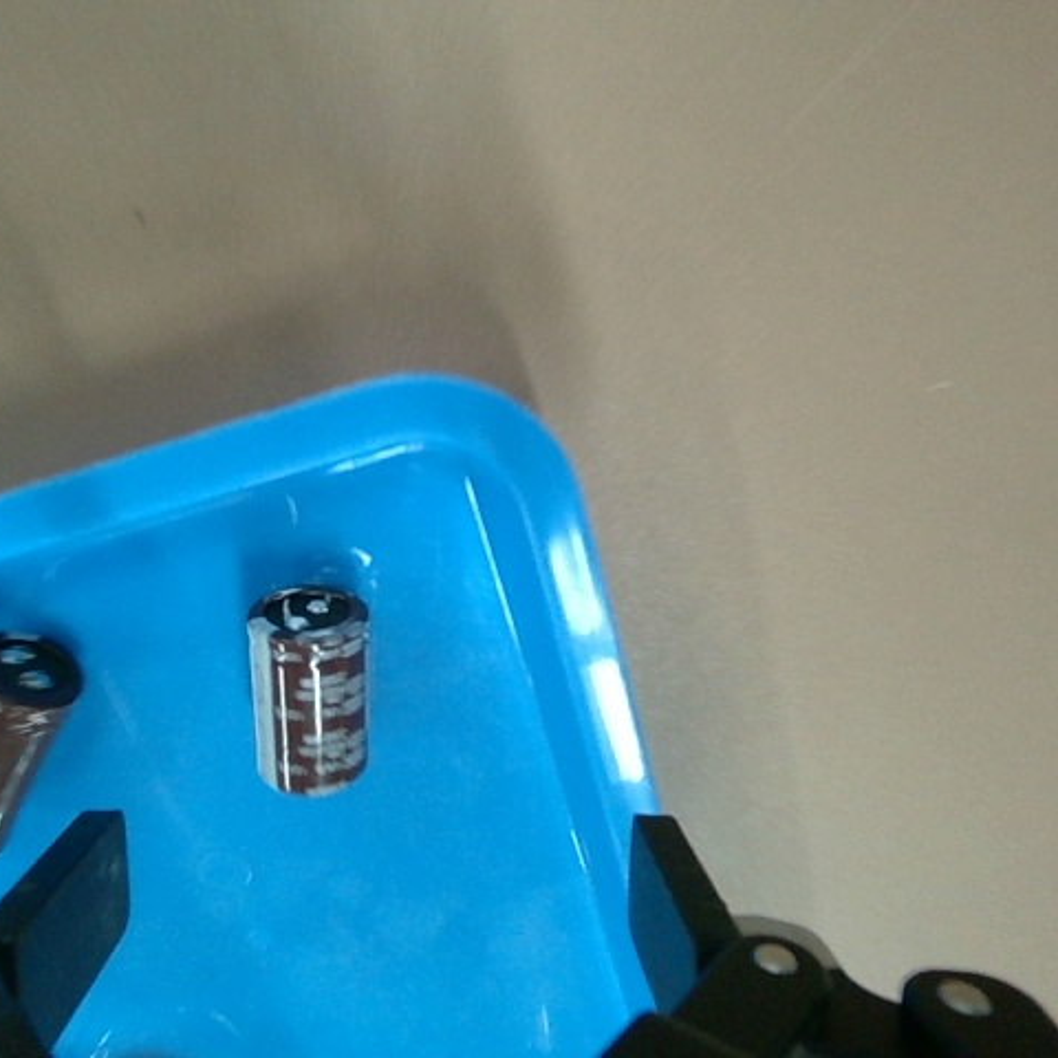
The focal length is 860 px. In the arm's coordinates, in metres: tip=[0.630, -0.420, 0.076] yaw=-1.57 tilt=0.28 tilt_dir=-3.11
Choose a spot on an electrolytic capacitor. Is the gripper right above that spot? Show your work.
Electrolytic capacitor: pixel (311, 688)
Where the gripper would land: (390, 664)
Error right in the picture ≈ -0.018 m
Error up in the picture ≈ 0.007 m, ignoring height (the point only appears below the landing spot because of the viewpoint)
Picture right, in the arm's axes = (cos(yaw), sin(yaw)) = (cos(-1.57), sin(-1.57)) = (0.001, -1.000)
Picture up, in the arm's axes = (-sin(yaw), cos(yaw)) = (1.000, 0.001)
Move = error right × picture right + error up × picture up = -0.018 × (0.001, -1.000) + 0.007 × (1.000, 0.001) = (0.007, 0.018) m
Goal = tip + move = (0.630, -0.420) + (0.007, 0.018) = (0.637, -0.402) m
Length of the move = √(0.007² + 0.018²) = 0.019 m
Lined up (within 0.02 m)? 0.019 < 0.02, so yes
